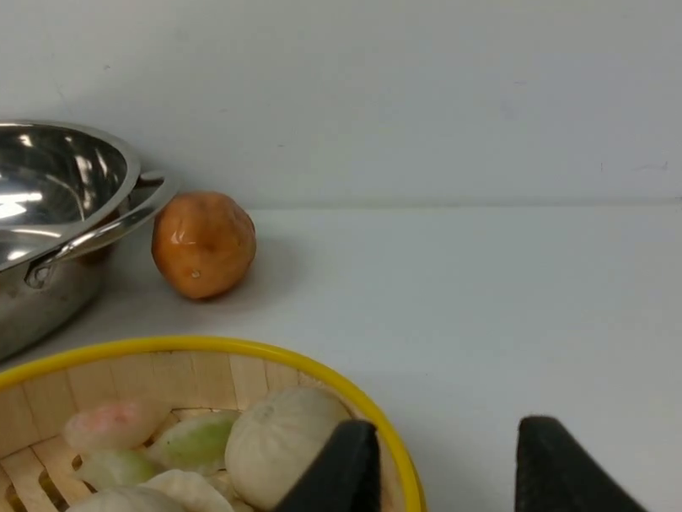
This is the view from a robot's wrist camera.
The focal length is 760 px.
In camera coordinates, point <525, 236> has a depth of 54.7 cm.
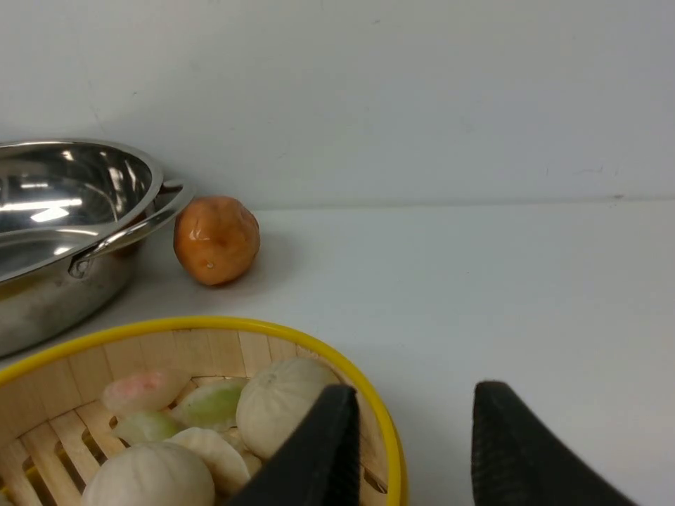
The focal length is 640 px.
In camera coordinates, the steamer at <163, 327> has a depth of 35.7 cm.
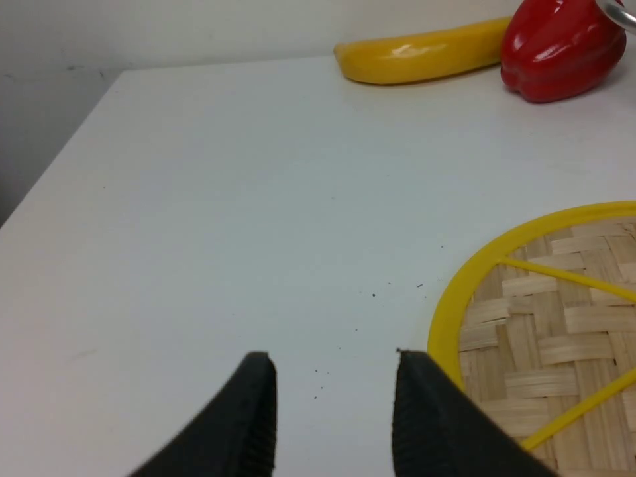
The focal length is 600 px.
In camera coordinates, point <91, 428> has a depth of 28.6 cm.
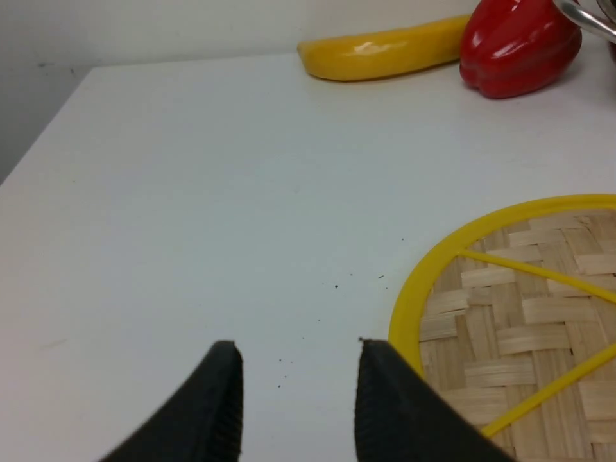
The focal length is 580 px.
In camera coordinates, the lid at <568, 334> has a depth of 25.5 cm.
